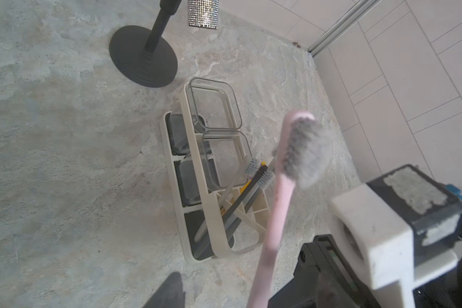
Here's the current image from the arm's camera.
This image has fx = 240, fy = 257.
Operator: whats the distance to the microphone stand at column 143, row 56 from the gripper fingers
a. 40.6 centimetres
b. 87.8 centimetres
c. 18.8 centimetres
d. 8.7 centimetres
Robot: a. 40.6 centimetres
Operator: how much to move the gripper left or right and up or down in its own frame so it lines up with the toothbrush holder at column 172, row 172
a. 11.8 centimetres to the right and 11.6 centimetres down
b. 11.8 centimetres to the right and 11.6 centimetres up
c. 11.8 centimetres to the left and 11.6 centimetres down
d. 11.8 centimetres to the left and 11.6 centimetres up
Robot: c. 11.8 centimetres to the left and 11.6 centimetres down
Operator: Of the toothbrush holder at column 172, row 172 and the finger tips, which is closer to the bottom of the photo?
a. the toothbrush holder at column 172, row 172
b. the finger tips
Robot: b. the finger tips
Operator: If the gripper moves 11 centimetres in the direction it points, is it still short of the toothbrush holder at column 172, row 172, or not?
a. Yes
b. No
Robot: a. Yes
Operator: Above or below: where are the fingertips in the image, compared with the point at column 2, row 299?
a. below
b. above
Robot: b. above
